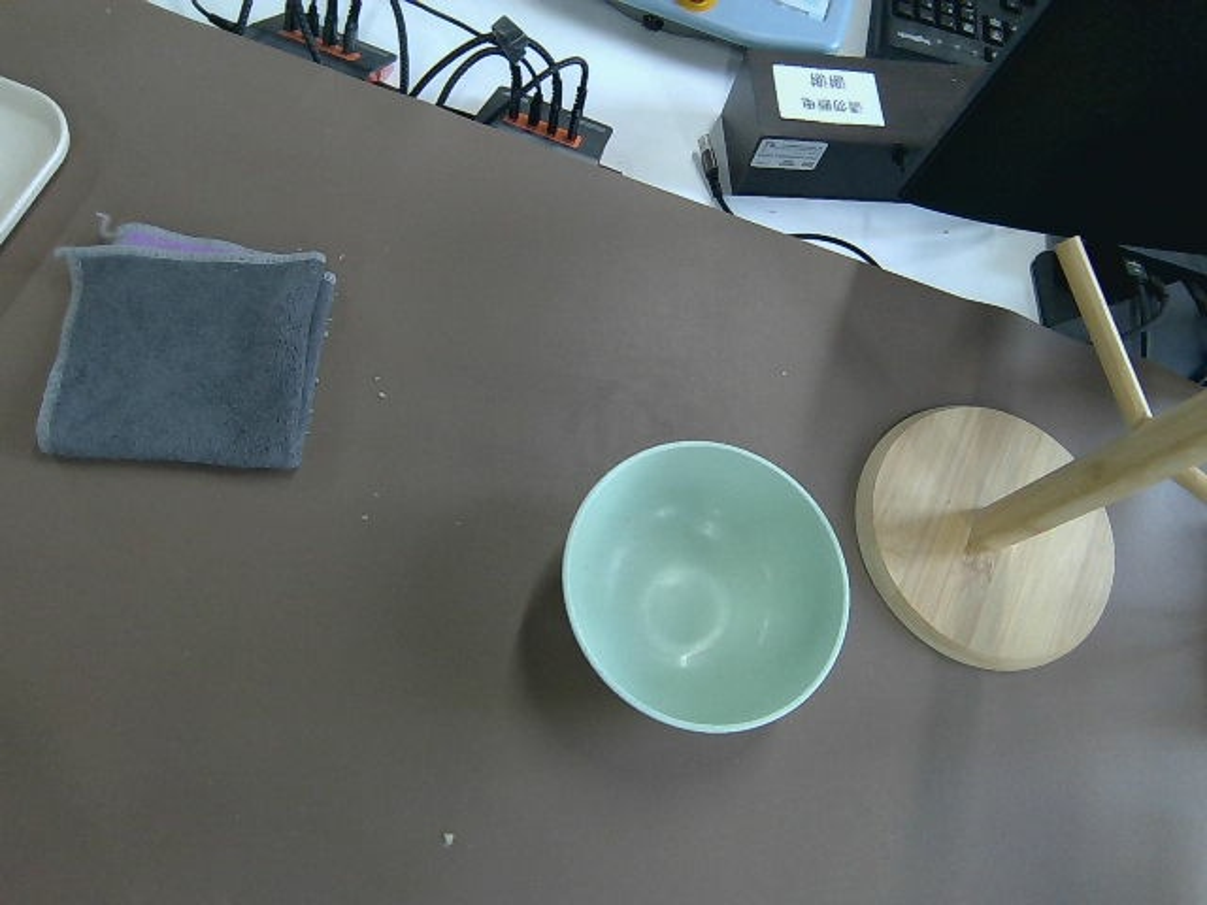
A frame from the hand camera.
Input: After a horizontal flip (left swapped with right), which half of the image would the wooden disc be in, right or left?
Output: Left
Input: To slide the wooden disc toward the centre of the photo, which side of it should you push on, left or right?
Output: Right
